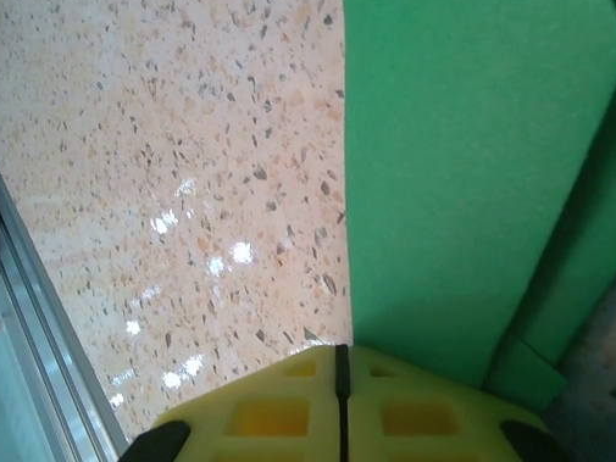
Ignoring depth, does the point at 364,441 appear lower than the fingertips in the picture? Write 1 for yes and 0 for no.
1
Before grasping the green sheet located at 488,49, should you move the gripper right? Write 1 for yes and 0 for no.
1
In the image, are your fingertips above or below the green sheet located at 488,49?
below
